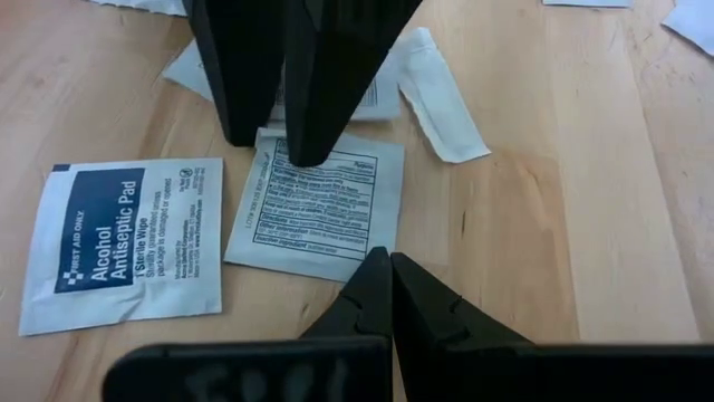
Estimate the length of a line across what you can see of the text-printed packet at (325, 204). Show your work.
Actual span ≈ 5.0 cm
Edge pixels: (243, 190), (398, 218)
Apparent span = √((398 - 243)² + (218 - 190)²) = 158 px
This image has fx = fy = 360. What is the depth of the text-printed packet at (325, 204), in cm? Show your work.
Distance = focal length · actual span / apparent span = 360 · 5.0 / 158 = 11.4 cm
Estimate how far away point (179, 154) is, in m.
0.114
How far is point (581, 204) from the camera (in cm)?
13.0
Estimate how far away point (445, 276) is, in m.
0.112
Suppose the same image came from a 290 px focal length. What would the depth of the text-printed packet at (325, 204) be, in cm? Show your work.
Distance = focal length · actual span / apparent span = 290 · 5.0 / 158 = 9.2 cm
